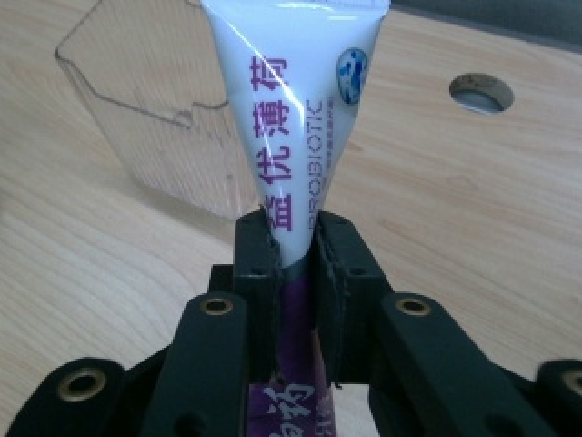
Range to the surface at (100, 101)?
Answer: 8.4 inches
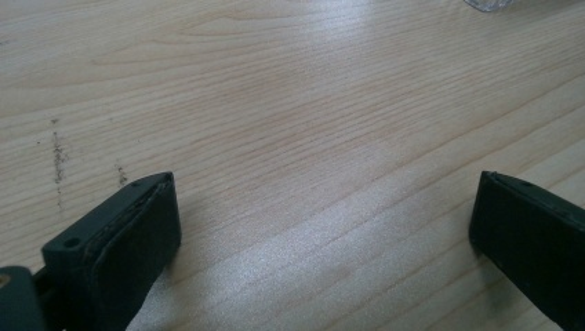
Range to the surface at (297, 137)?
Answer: 4.7 inches
